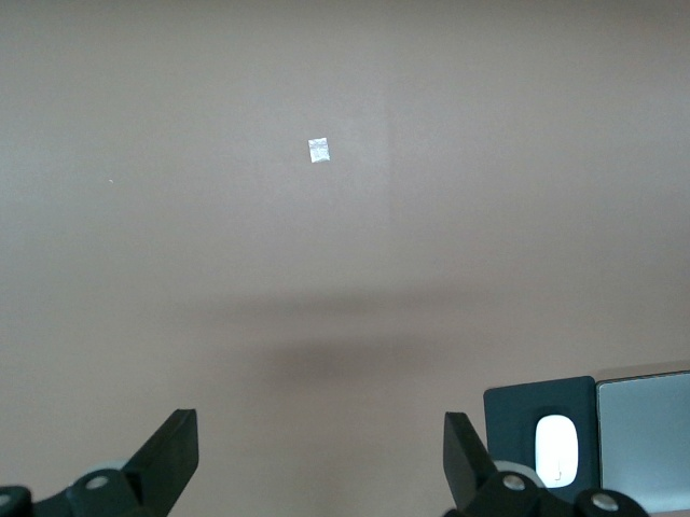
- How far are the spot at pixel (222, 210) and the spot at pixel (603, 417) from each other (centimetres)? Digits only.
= 60.9
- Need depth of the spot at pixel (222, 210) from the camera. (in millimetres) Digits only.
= 560
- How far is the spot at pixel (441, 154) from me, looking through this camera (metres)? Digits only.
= 0.553
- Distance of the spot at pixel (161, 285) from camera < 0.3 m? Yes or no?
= No
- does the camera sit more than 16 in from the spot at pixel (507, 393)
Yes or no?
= Yes
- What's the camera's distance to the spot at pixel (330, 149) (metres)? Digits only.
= 0.550
